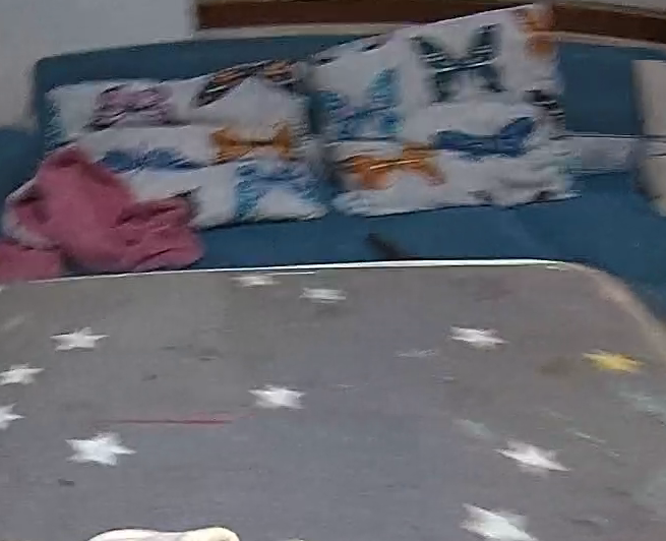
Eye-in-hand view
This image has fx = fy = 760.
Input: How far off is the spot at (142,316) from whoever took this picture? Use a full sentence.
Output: From the viewpoint of this photo, the spot at (142,316) is 48.7 centimeters away.
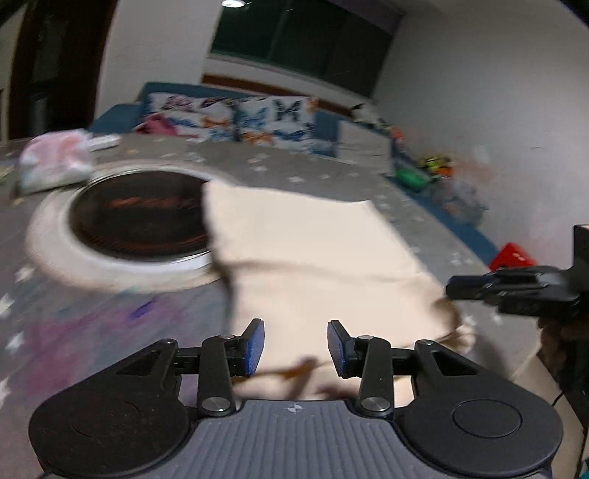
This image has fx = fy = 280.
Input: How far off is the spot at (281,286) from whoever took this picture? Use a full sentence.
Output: From the viewpoint of this photo, the spot at (281,286) is 24.8 centimeters away.
